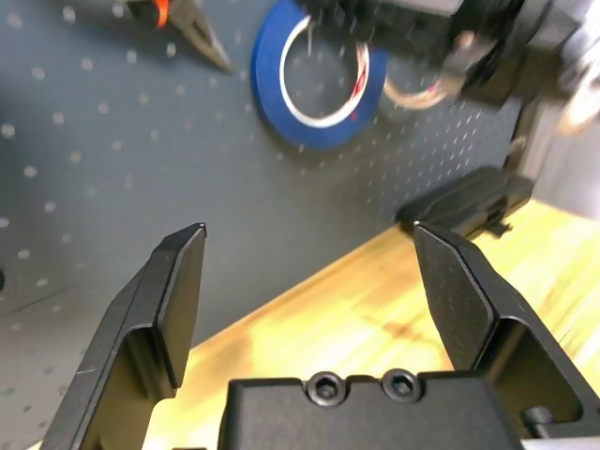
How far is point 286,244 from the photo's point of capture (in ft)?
1.259

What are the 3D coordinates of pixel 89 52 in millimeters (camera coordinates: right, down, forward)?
(-115, -97, 202)

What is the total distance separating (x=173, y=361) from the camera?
0.088m

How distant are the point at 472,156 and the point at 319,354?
41.2 cm

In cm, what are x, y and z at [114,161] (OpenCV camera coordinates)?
(-11.8, -4.3, 23.6)

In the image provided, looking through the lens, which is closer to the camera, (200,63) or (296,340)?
(200,63)

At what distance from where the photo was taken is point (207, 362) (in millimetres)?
345

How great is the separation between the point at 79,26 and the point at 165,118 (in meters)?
0.067

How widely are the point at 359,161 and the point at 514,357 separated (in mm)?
337

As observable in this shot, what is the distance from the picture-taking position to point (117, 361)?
71mm

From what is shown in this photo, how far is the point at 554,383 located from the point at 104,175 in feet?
0.811

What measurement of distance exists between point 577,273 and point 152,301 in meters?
0.527

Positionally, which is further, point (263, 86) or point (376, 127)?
point (376, 127)

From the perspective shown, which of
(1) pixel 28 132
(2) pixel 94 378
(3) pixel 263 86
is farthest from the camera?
(3) pixel 263 86

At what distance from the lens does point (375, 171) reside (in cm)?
43.2

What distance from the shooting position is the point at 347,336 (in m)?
0.372

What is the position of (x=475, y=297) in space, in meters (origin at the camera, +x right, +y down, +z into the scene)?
(0.043, 0.017, 0.089)

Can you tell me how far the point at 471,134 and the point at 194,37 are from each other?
44.8 cm

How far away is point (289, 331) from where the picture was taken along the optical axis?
1.236 ft

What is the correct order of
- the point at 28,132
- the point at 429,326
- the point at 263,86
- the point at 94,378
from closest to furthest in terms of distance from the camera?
the point at 94,378 → the point at 28,132 → the point at 263,86 → the point at 429,326

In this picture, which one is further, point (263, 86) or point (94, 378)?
point (263, 86)

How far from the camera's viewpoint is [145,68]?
0.225 m

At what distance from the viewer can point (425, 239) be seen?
120 mm
